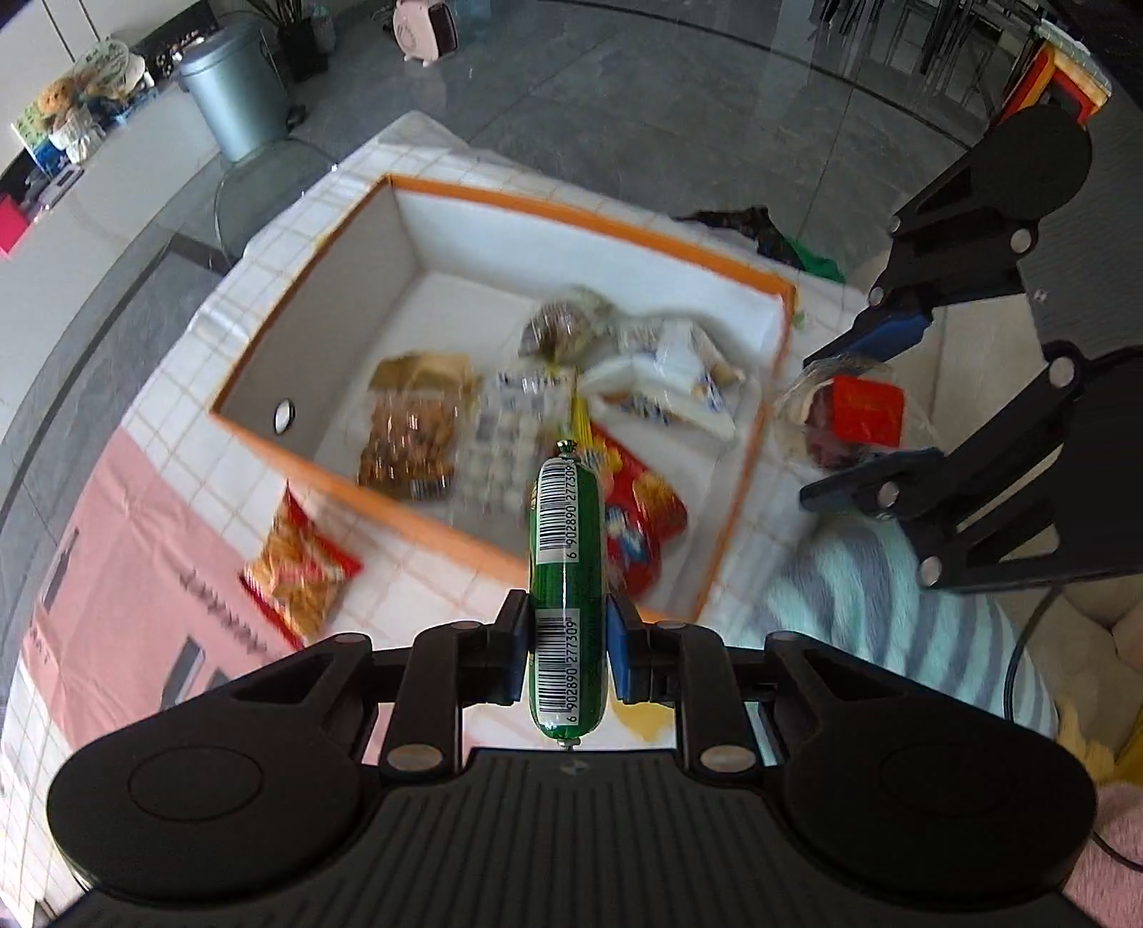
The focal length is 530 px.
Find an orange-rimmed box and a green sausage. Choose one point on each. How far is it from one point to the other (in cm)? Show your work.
Orange-rimmed box: at (774, 356), depth ≈ 28.7 cm
Green sausage: at (567, 543), depth ≈ 14.7 cm
Gap in the image plane ≈ 14.7 cm
Depth gap = 28.7 − 14.7 = 14.0 cm
Distance = √(gap in the image plane² + depth gap²) = √(14.7² + 14.0²) = 20.3 cm
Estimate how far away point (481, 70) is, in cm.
122.4
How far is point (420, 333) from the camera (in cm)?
40.1
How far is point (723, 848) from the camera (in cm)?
4.4
